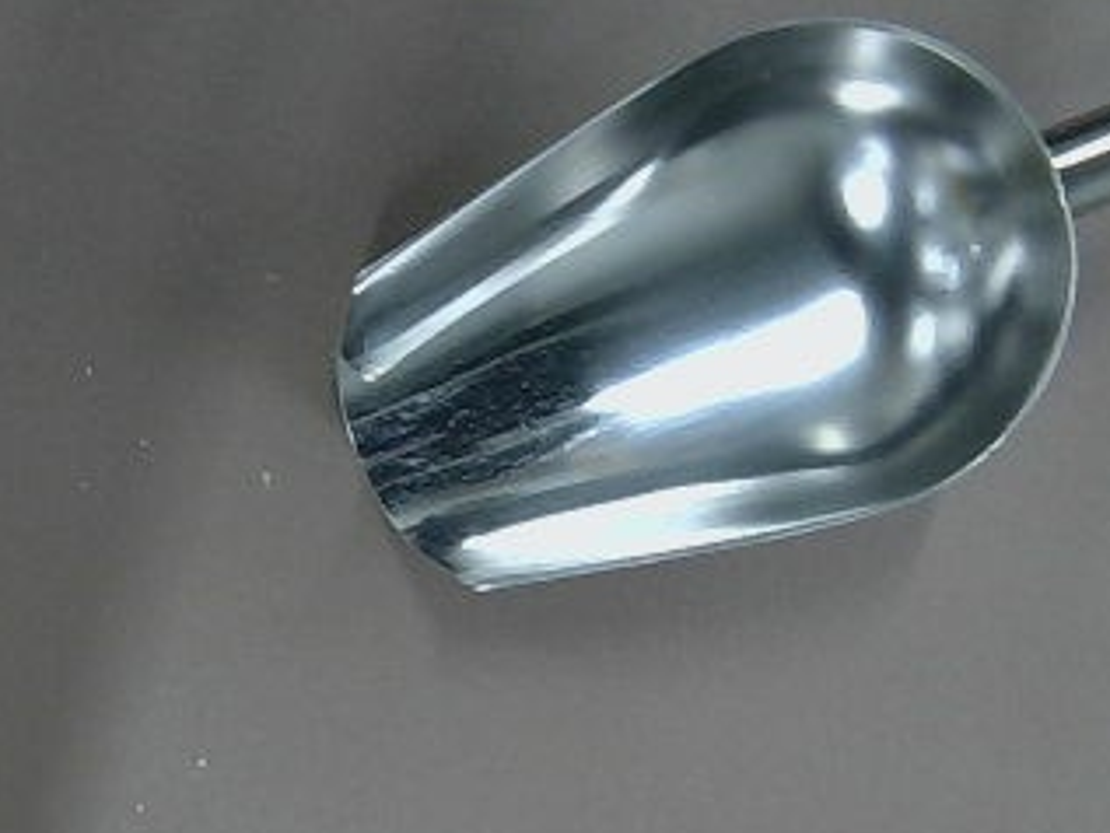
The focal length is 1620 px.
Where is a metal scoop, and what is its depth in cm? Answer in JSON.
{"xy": [709, 379], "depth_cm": 33.3}
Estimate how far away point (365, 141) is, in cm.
34.5
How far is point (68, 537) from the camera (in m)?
0.344
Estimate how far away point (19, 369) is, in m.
0.342
